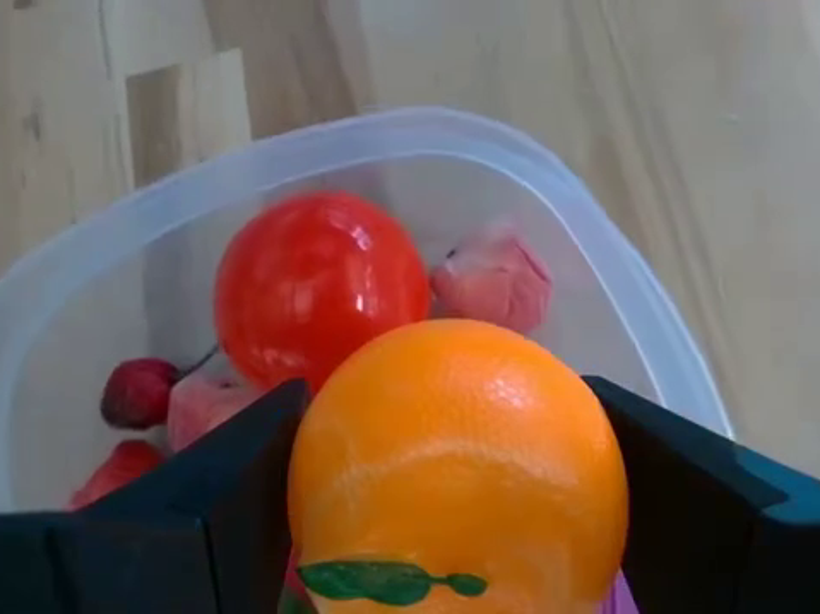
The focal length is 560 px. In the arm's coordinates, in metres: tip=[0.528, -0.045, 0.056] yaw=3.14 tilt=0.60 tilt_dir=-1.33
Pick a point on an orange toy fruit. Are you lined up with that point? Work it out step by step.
Orange toy fruit: at (456, 460)
Going straight down, the gripper lands at: (451, 404)
Gap right in the image ≈ 0.004 m
Gap up in the image ≈ -0.009 m
Image right, in the arm's axes = (cos(yaw), sin(yaw)) = (cos(3.14), sin(3.14)) = (-1.000, 0.002)
Image up, in the arm's axes = (-sin(yaw), cos(yaw)) = (-0.002, -1.000)
Move = gap right × image right + gap up × image up = 0.004 × (-1.000, 0.002) + (-0.009) × (-0.002, -1.000) = (-0.004, 0.009) m
Target = tip + move = (0.528, -0.045) + (-0.004, 0.009) = (0.524, -0.036) m
Distance to move = √((-0.004)² + 0.009²) = 0.010 m
Lined up (within 0.02 m)? 0.010 < 0.02, so yes
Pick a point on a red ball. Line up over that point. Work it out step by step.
Red ball: at (320, 281)
Going straight down, the gripper lands at: (451, 404)
Gap right in the image ≈ -0.028 m
Gap up in the image ≈ 0.027 m
Image right, in the arm's axes = (cos(yaw), sin(yaw)) = (cos(3.14), sin(3.14)) = (-1.000, 0.002)
Image up, in the arm's axes = (-sin(yaw), cos(yaw)) = (-0.002, -1.000)
Move = gap right × image right + gap up × image up = -0.028 × (-1.000, 0.002) + 0.027 × (-0.002, -1.000) = (0.028, -0.027) m
Target = tip + move = (0.528, -0.045) + (0.028, -0.027) = (0.556, -0.072) m
Distance to move = √(0.028² + (-0.027)²) = 0.039 m
Lined up before the move (within 0.02 m)? 0.039 ≥ 0.02, so no
